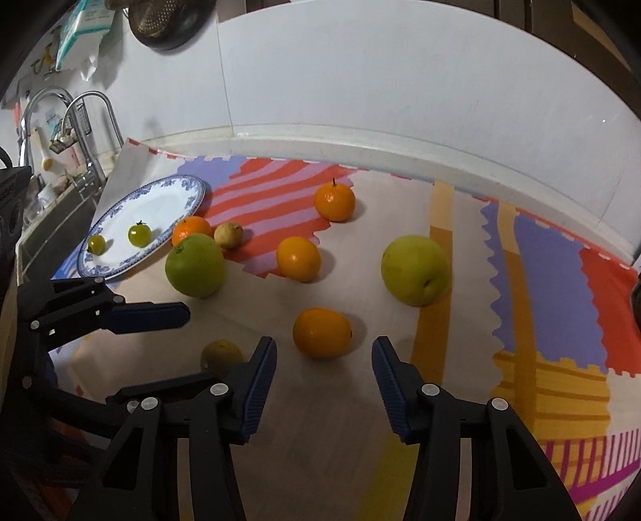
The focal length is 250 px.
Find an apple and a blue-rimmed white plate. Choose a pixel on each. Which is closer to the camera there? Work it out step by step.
Apple: pixel (415, 266), depth ≈ 15.0 cm
Blue-rimmed white plate: pixel (168, 199), depth ≈ 29.3 cm
Compare the depths: 15.0 < 29.3
Closer: apple
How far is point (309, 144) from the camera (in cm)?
29.6
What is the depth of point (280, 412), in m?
0.131
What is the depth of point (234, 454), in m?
0.111
